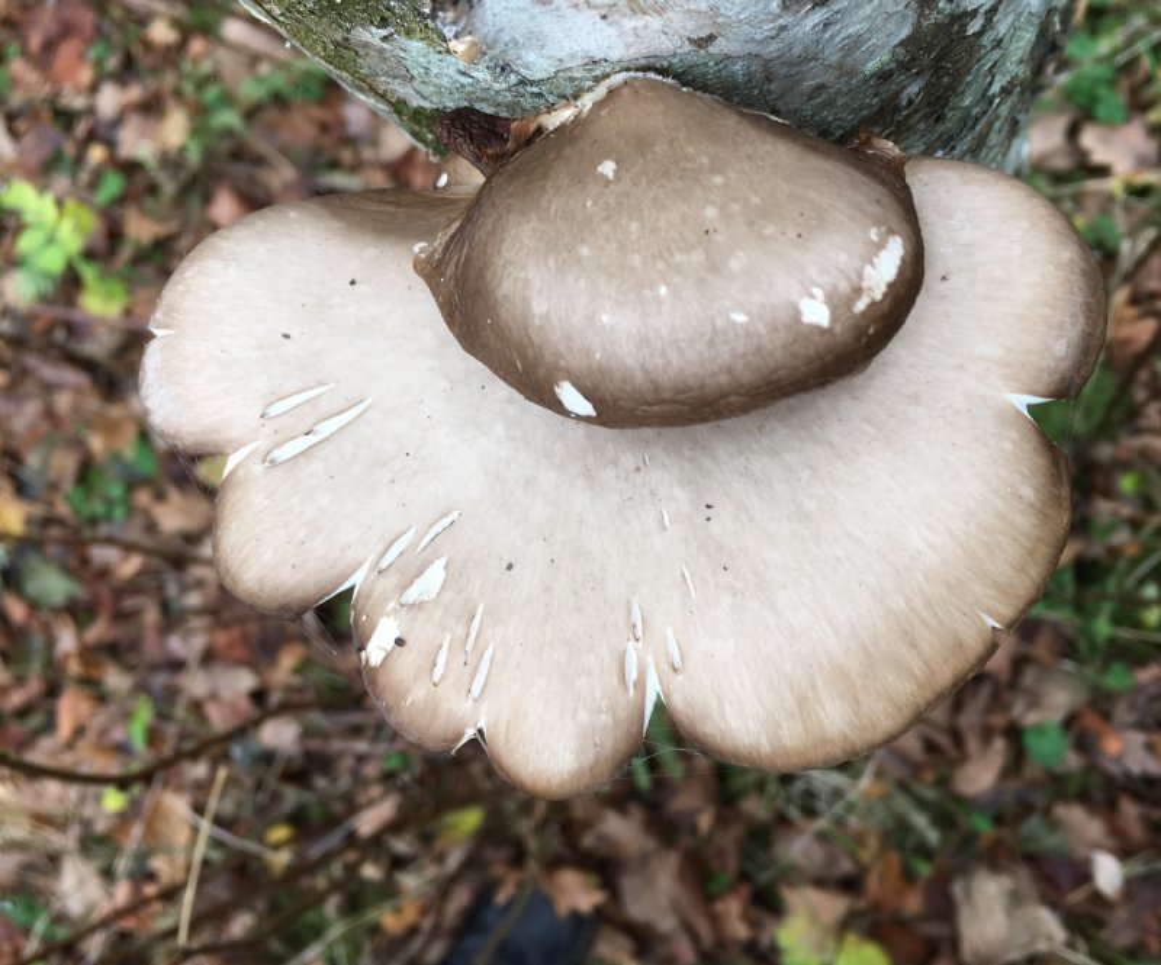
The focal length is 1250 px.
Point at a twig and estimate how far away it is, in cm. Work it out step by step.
Location: (199, 856)
Edge pixels: (177, 946), (221, 765)
Apparent span = sqrt((221 - 177)**2 + (946 - 765)**2) = 186 px
Physical span ~ 10.0 cm
Distance from the camera = focal length * physical span / apparent span = 1250 * 10.0 / 186 = 67.2 cm
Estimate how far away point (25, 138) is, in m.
0.875
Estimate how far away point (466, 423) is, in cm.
38.8
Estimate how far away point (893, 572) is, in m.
0.364
